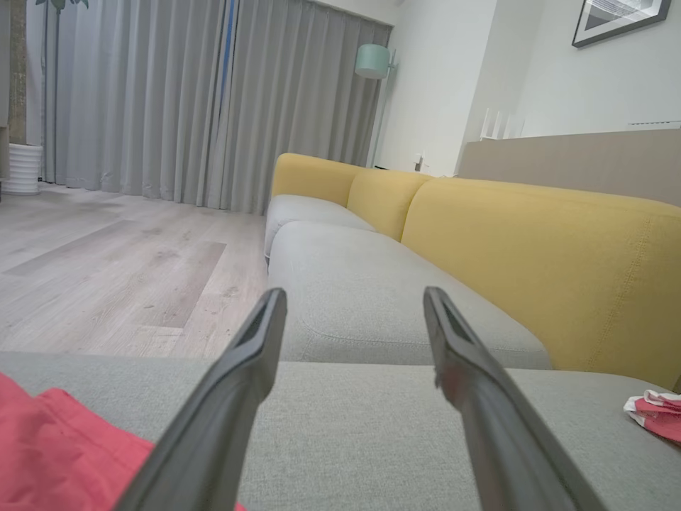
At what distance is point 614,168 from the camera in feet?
3.31

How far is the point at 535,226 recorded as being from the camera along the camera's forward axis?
0.87m

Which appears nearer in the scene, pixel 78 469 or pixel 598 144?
pixel 78 469

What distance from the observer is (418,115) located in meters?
2.45

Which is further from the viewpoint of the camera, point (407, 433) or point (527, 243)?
point (527, 243)

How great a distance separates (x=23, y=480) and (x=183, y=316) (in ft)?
3.72

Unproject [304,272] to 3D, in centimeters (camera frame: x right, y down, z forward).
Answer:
(-8.6, 4.3, 84.8)

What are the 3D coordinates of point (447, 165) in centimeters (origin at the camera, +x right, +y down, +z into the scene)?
(60.8, -50.6, 196.3)

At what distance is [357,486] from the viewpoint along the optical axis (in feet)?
0.79

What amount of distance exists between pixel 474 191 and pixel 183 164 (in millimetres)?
2909

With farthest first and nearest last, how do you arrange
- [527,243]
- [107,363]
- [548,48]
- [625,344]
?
[548,48] > [527,243] > [625,344] > [107,363]

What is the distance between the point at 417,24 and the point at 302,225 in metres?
2.25

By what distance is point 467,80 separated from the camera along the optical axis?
188.0 centimetres

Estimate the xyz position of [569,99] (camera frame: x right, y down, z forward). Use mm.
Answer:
(1026, -704, 1526)

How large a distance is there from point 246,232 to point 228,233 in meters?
0.17

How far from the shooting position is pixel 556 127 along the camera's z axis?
5.151 feet

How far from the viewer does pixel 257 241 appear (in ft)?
8.11

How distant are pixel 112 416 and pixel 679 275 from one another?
923mm

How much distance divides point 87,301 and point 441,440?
4.286ft

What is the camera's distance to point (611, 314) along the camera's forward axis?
66.1cm

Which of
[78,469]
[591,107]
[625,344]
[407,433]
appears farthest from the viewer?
[591,107]

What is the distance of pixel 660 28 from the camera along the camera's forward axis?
3.806ft

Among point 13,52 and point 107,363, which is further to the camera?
point 13,52
